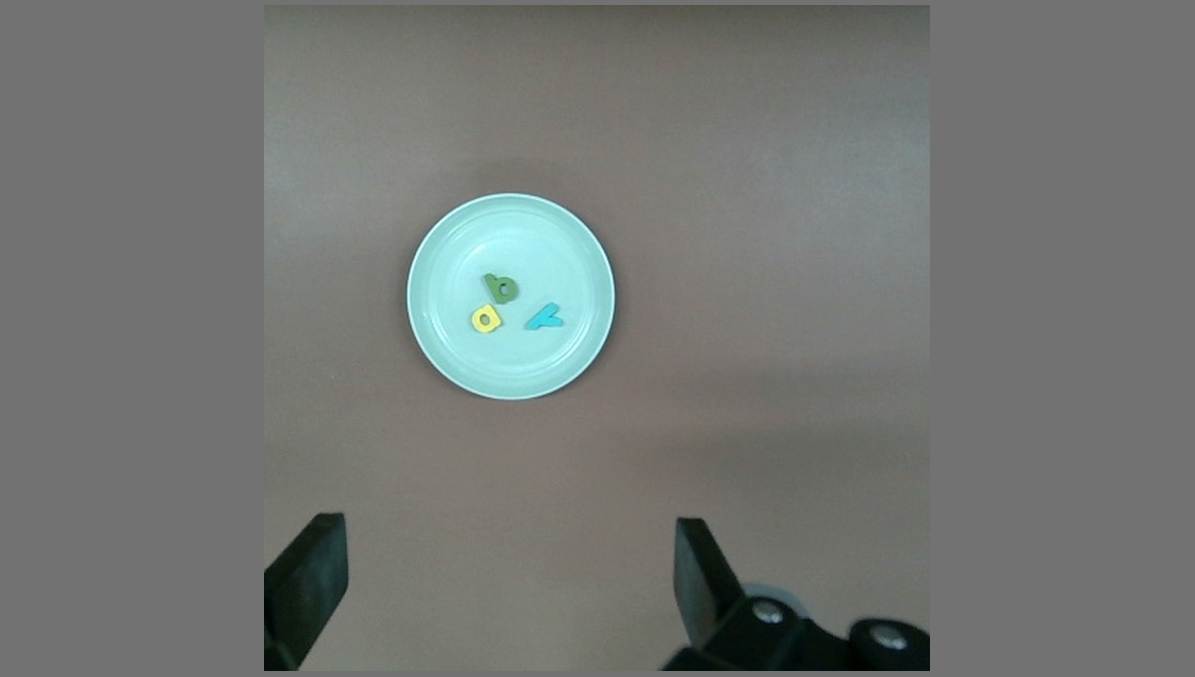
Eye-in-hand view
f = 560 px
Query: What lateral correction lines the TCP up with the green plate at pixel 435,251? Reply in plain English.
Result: The sideways correction needed to align the end effector with the green plate at pixel 435,251 is 9.9 centimeters to the left.
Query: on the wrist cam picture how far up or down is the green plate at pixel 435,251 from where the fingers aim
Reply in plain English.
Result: The vertical component of the green plate at pixel 435,251's offset from the gripper axis, in the wrist image, is 8.7 centimeters up.
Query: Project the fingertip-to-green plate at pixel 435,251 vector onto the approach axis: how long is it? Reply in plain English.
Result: The along-axis distance from the fingertips to the green plate at pixel 435,251 works out to 39.0 centimeters.
